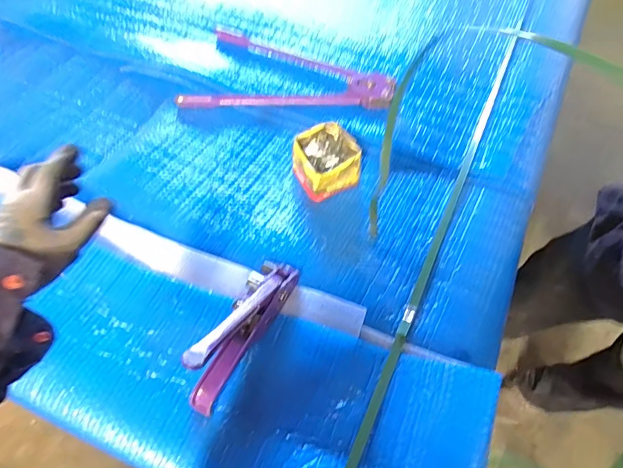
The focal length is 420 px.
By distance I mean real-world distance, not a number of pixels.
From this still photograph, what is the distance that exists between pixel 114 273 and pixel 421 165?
61.4 cm

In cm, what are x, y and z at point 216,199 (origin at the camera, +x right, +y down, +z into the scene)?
(-18.6, -6.8, 82.8)

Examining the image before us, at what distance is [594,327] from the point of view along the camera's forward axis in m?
1.286

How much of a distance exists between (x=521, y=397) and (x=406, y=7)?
1142 mm

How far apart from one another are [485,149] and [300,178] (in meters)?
0.390

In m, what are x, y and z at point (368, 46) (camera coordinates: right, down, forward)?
(0.143, -0.465, 1.041)

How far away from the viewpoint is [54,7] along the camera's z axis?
43.11 inches

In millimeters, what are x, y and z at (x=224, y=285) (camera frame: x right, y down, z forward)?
(-147, 87, 714)

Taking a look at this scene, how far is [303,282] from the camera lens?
723 mm

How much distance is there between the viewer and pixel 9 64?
3.294ft

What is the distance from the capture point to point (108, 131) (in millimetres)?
911

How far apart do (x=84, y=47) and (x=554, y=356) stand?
1.619 meters

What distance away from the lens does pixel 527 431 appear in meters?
1.236

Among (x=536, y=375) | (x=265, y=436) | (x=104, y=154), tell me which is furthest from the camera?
(x=536, y=375)

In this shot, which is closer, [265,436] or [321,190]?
[265,436]

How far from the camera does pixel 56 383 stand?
620mm

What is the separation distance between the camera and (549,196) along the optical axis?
1651 mm

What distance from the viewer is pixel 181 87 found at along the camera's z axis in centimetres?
96.5

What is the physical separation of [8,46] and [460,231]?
1.129m

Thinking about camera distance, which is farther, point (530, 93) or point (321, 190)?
point (530, 93)

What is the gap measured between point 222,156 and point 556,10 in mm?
993

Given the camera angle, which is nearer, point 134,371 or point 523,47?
point 134,371

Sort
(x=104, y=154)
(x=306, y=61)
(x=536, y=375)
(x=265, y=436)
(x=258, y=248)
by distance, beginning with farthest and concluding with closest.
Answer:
(x=536, y=375)
(x=306, y=61)
(x=104, y=154)
(x=258, y=248)
(x=265, y=436)
